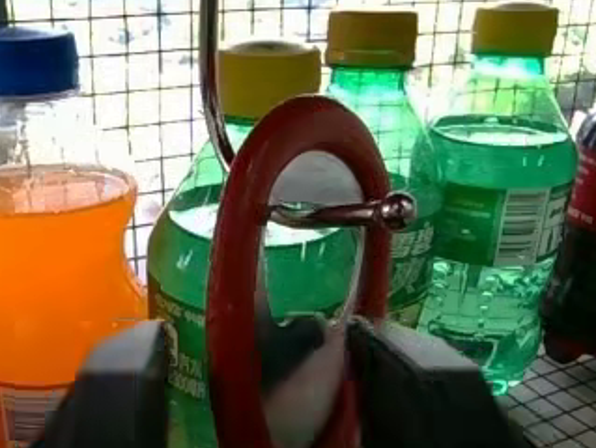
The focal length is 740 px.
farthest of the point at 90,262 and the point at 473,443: the point at 90,262
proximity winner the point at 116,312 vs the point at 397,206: the point at 397,206
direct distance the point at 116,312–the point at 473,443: 15.9 cm
